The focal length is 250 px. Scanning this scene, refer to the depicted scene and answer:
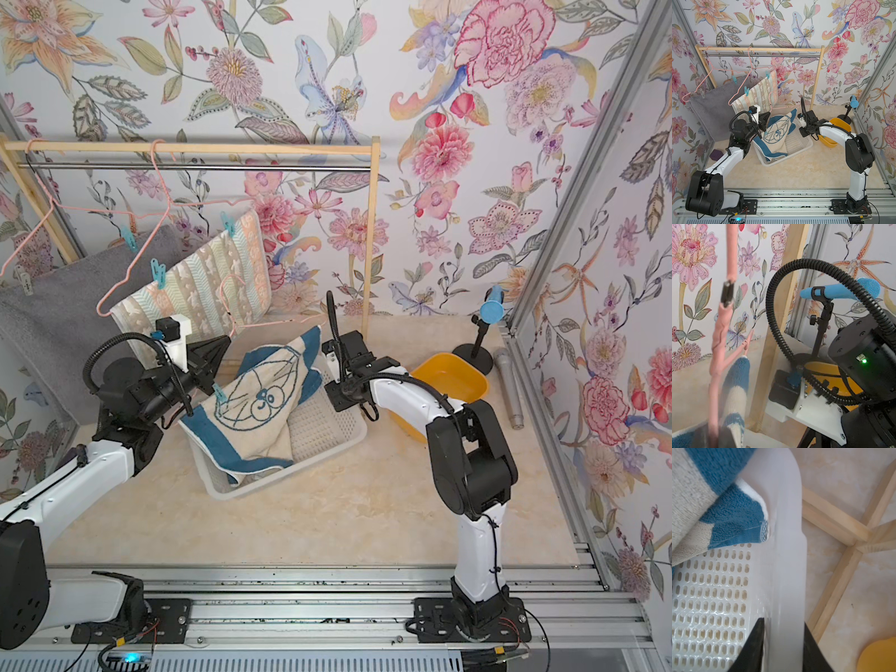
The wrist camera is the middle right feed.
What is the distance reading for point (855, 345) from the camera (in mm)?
255

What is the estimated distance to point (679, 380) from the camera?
559 mm

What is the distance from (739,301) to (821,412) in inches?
17.15

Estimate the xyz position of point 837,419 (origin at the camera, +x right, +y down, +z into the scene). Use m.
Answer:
(0.053, 0.084, 0.314)

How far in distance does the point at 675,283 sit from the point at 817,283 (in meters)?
0.54

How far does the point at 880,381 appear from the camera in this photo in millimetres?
260

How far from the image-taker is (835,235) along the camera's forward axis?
2.740 ft

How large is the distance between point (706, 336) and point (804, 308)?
0.41 m

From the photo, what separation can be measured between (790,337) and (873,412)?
65.0 centimetres

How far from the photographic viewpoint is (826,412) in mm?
315

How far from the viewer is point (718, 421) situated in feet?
0.33

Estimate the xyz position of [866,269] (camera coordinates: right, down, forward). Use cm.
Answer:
(23.2, -18.9, 81.3)

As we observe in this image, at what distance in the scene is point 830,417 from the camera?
0.31 m

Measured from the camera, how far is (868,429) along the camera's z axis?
0.941 ft

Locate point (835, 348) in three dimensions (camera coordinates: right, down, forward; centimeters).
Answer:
(4.8, 1.0, 28.3)

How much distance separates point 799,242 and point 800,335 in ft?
2.02

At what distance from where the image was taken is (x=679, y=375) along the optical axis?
1.884ft
